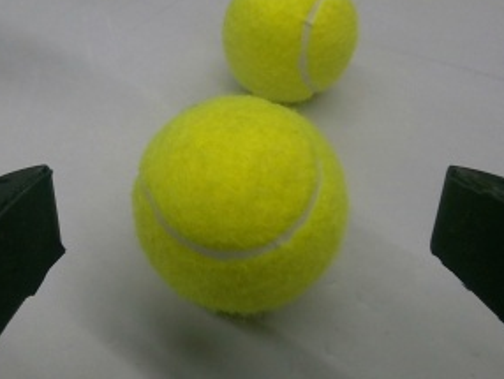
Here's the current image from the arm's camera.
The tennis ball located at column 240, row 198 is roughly 2.3 inches across.
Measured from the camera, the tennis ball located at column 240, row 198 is 3.6 inches away.
